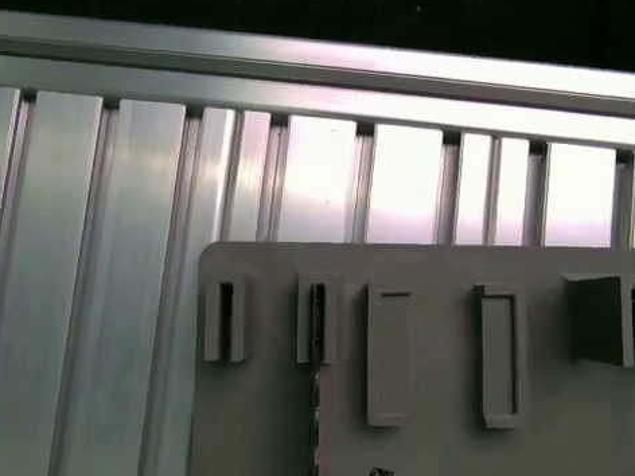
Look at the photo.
Please verify whether the lens is less than 10 centimetres from pixel (474, 155).
1: Yes 2: No
2
how far away is pixel (287, 144) from the camera in this shot
1: 14 centimetres 2: 42 centimetres 3: 8 centimetres 4: 24 centimetres
4
Depth to pixel (417, 284), please.
1: 23 centimetres 2: 15 centimetres 3: 35 centimetres
1
How far is pixel (0, 211) away from pixel (417, 284)?
1: 11 centimetres 2: 18 centimetres 3: 6 centimetres 4: 4 centimetres
2
I want to know how far pixel (0, 211) is from the camera.
1: 23 centimetres 2: 3 centimetres 3: 12 centimetres 4: 6 centimetres
1
camera to pixel (591, 464) distance pls
1: 22 centimetres 2: 41 centimetres
1
